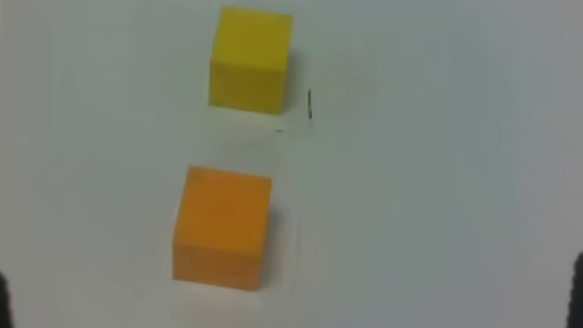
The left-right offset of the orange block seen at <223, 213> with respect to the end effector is 1.1 cm left.
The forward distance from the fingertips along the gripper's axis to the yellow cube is 29.9 cm.
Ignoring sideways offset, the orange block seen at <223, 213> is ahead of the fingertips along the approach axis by 21.9 cm.
